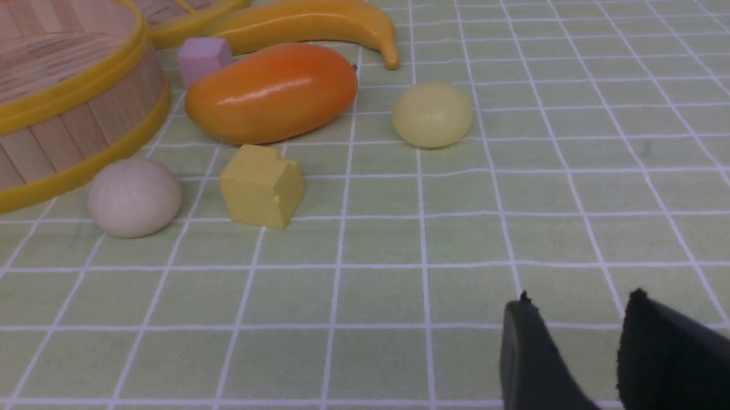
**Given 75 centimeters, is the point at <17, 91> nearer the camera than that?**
yep

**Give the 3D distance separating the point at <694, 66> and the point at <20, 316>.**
51 centimeters

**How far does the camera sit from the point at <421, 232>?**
31 centimeters

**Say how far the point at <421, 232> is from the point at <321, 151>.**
11 centimeters

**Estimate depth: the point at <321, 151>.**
37 centimeters

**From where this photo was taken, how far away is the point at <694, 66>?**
43 centimeters

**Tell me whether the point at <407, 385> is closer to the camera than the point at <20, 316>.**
yep

